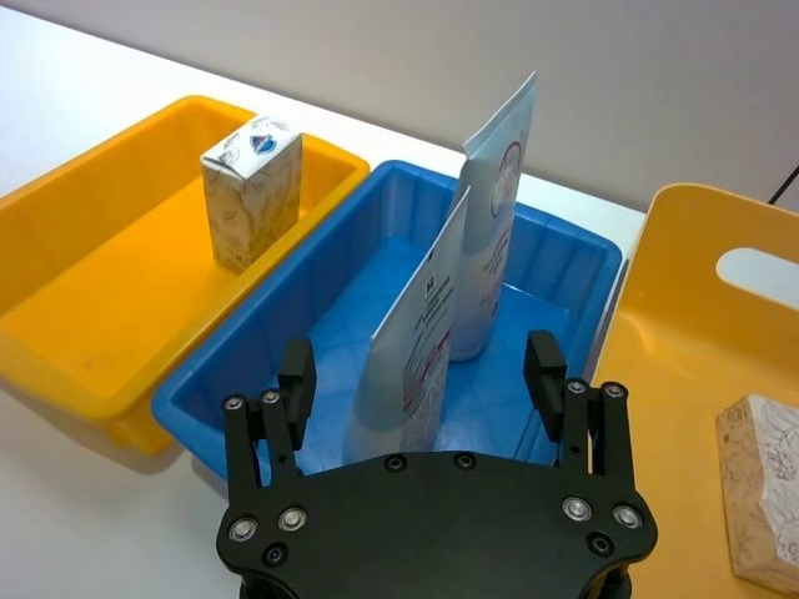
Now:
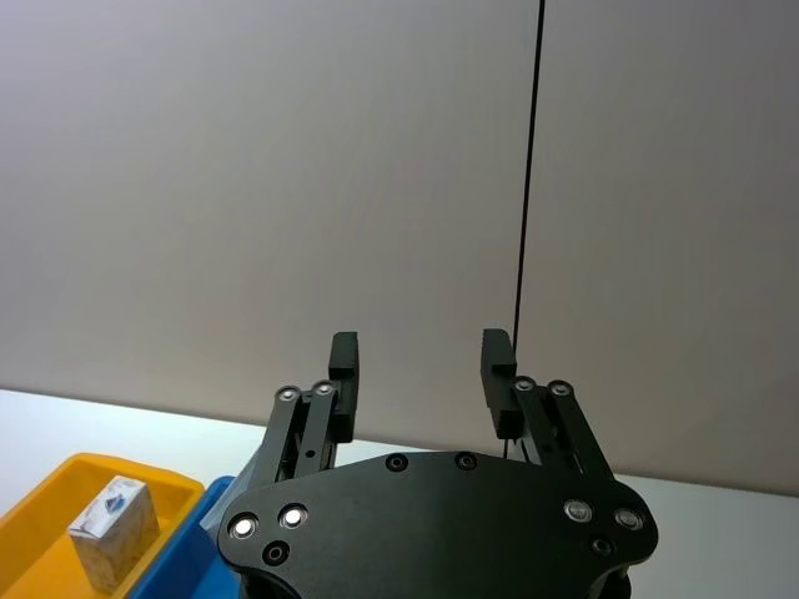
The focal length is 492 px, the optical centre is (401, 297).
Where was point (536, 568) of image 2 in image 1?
on the gripper
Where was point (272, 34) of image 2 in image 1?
out of view
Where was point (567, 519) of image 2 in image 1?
on the gripper
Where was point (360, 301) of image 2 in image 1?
out of view
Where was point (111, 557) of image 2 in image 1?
[252, 215]
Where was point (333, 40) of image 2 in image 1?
out of view
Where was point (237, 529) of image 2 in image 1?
on the gripper
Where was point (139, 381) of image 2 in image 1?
[260, 43]
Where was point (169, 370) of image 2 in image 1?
[304, 29]
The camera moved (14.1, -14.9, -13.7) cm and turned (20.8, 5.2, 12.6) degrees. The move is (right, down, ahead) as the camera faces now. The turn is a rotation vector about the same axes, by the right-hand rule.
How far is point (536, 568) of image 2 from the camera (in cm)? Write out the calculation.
Same point in image 1: it moves with the camera, so can't triangulate
Depth ≈ 9.5 cm
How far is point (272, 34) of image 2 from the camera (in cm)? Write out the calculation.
Same point in image 1: out of view, so can't triangulate
Depth ≈ 43.0 cm
